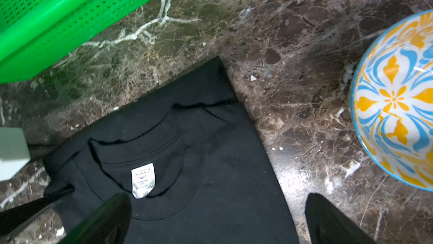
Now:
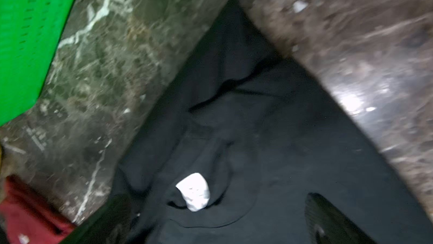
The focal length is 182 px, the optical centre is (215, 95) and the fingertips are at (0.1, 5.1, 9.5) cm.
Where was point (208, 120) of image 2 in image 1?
[181, 121]
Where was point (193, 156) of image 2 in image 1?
[157, 147]
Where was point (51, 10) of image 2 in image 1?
[96, 19]
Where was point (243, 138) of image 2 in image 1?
[198, 145]
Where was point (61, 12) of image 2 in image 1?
[99, 24]
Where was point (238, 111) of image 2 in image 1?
[201, 124]
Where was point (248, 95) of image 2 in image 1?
[210, 115]
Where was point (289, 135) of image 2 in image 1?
[228, 149]
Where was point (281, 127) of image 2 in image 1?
[225, 142]
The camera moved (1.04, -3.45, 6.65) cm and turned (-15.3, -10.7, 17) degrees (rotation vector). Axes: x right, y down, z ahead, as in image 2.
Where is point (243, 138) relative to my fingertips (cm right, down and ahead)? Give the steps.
In image 1: (198, 145)
Lens distortion: small
Without the rotation = (198, 145) rotated by (15.3, 10.7, -17) degrees = (240, 94)
Parallax in y = 94 - 138 = -44 px
Pixels from centre = 94 - 95 = -1 px
Depth = (focal length * move down - pixels from centre * move ahead) / parallax = (182 * (-3.45) - (-1) * 6.65) / (-44) = (-627.9 - (-6.65)) / (-44) = -621.25 / (-44) = 14.1 cm
Right of the camera ~ 2.2 cm
Down from the camera ~ 3.1 cm
From the fingertips = (right, down, depth) - fingertips = (2.2, 3.1, 14.1) - (0.1, 5.1, 9.5) = (2.1, -2.0, 4.6) cm
If I closed now, would that point be between the fingertips? no
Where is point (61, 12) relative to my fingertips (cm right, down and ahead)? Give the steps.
In image 1: (99, 24)
Lens distortion: small, but non-square pixels can throw off triangulation
Depth by eye ~ 15.8 cm
Right of the camera ~ -13.4 cm
Down from the camera ~ -6.7 cm
From the fingertips = (right, down, depth) - fingertips = (-13.4, -6.7, 15.8) - (0.1, 5.1, 9.5) = (-13.5, -11.8, 6.3) cm
If I closed now, would that point be between the fingertips? no
